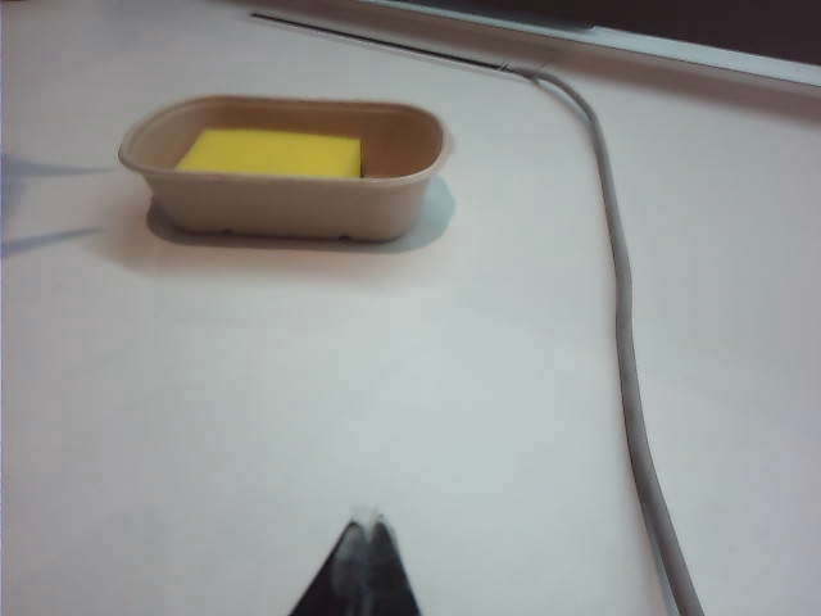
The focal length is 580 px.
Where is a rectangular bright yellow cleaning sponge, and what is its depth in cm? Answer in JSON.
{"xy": [271, 153], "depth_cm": 37.3}
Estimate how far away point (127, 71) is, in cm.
56.2
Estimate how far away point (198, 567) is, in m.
0.202
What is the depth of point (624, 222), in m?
0.379
